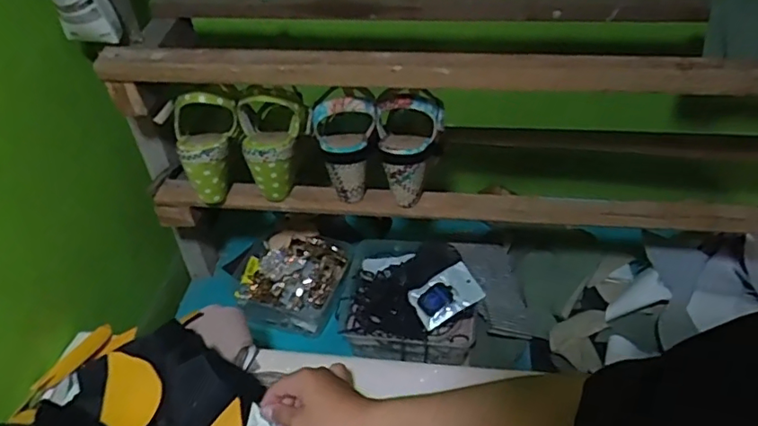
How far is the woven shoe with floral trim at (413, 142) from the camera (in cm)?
68.6
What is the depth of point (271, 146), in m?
0.674
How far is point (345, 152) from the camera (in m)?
0.660
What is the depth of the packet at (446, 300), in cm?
83.5
